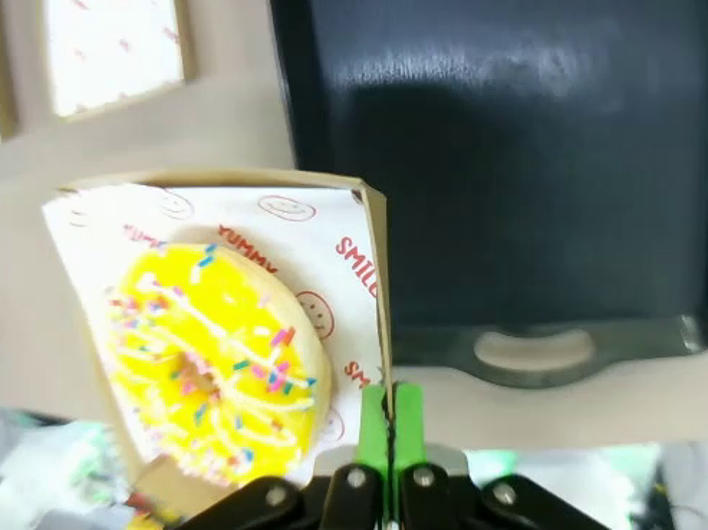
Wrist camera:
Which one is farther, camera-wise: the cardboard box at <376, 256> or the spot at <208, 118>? In this photo, of the cardboard box at <376, 256> and the spot at <208, 118>, the more distant one is the spot at <208, 118>.
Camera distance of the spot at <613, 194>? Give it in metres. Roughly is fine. The range from the camera to the spot at <613, 194> is 0.30 metres.
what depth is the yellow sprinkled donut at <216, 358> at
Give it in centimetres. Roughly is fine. In this image, the depth of the yellow sprinkled donut at <216, 358> is roughly 15 centimetres.
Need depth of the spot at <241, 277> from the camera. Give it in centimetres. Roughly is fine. Looking through the camera, the spot at <241, 277> is about 14 centimetres away.
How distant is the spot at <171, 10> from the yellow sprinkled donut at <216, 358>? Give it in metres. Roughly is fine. Going straight from the yellow sprinkled donut at <216, 358> to the spot at <171, 10> covers 0.28 metres.
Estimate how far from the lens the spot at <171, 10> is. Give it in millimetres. Along the camera's viewing axis, the spot at <171, 10> is 318 millimetres out.
